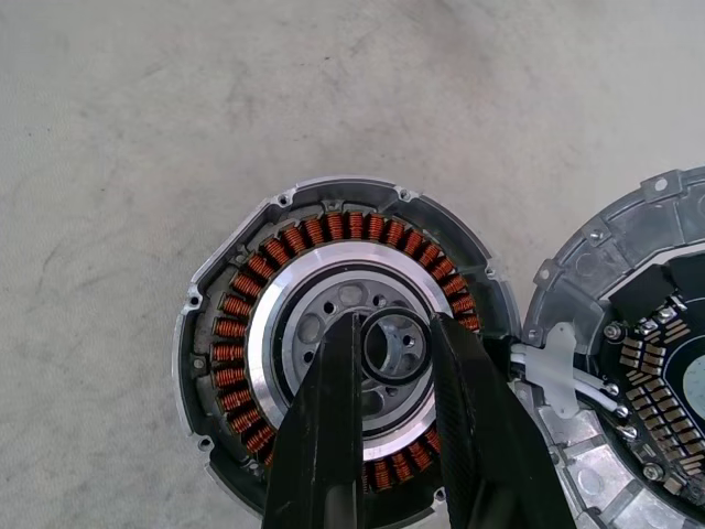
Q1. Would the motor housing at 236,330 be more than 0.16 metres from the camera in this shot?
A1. no

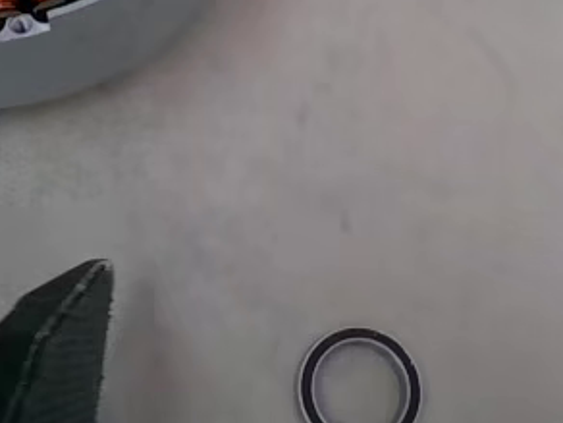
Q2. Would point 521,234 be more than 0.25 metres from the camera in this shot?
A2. no

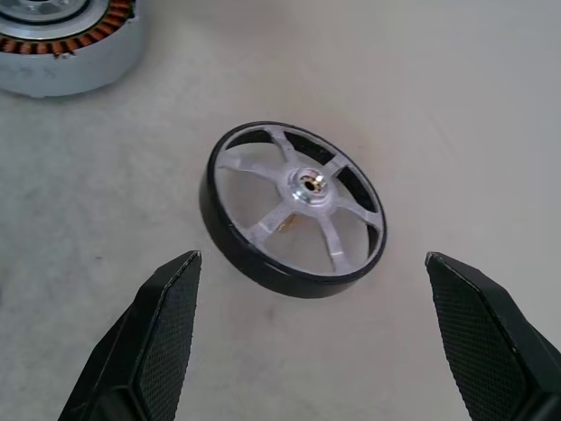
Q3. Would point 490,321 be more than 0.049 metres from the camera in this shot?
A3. yes

